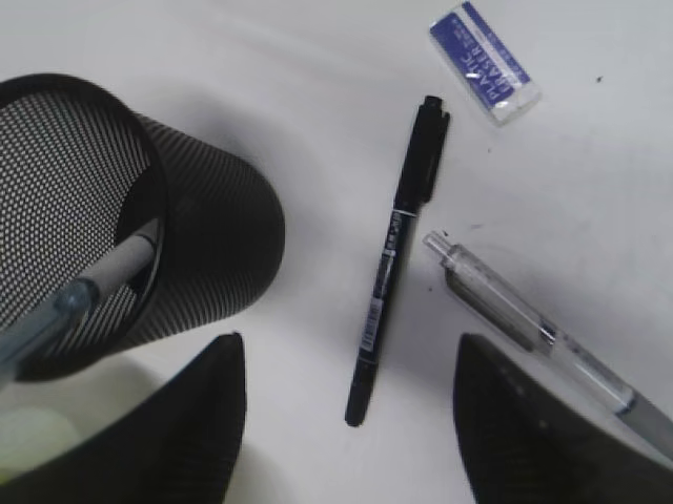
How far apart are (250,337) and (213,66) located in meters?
0.127

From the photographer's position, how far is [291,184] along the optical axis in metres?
0.233

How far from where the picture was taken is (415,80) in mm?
222

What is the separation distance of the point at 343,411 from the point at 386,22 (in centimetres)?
17.0

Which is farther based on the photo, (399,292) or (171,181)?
(399,292)

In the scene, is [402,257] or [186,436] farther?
[402,257]

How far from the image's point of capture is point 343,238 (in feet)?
0.744

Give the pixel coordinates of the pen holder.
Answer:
[116, 210]

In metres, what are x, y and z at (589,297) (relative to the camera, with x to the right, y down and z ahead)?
(0.099, 0.026, 0.204)

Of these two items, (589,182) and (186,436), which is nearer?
(186,436)

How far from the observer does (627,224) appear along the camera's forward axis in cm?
20.2

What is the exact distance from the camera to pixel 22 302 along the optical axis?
170 millimetres

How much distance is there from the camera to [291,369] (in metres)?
0.230

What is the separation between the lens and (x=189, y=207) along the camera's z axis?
0.140 m

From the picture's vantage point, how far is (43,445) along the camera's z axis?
0.202 meters

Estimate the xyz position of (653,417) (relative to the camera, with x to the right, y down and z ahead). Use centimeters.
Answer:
(11.5, 6.7, 18.9)

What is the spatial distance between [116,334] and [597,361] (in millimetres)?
170

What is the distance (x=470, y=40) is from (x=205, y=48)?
0.121 metres
